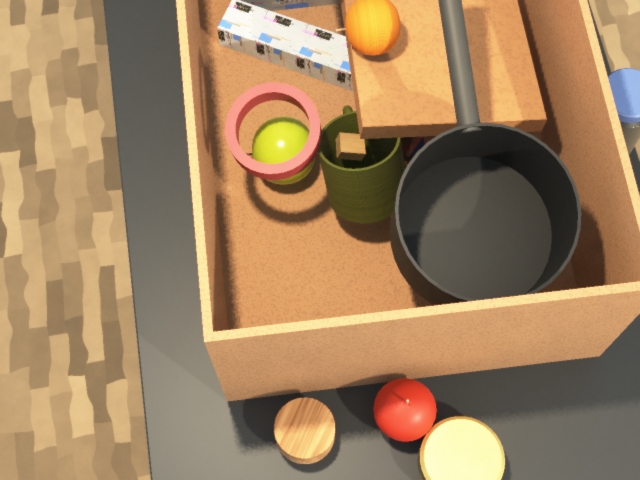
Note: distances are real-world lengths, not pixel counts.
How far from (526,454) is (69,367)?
99.3cm

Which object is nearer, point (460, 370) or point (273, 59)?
point (460, 370)

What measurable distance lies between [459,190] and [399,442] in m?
0.268

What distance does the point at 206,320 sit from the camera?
0.864 meters

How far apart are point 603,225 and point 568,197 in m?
0.073

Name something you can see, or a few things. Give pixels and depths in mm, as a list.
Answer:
- pot [481,201]: 1013 mm
- mug [361,185]: 1025 mm

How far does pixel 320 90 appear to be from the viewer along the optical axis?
119.9cm

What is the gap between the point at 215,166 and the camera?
116.1 cm

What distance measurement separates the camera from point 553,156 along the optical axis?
3.051ft

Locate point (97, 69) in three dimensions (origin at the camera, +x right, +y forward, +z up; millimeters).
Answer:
(-445, 2014, 341)

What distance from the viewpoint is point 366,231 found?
1.130m

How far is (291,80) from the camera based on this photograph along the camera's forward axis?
3.951ft

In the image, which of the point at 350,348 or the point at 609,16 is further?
the point at 609,16

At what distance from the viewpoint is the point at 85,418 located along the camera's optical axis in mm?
1748

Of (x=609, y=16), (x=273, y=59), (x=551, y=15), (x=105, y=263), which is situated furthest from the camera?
(x=609, y=16)

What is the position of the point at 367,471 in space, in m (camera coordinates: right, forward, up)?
(0.049, 1.032, -0.237)

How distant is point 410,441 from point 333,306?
0.166m

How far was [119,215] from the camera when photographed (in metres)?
1.893
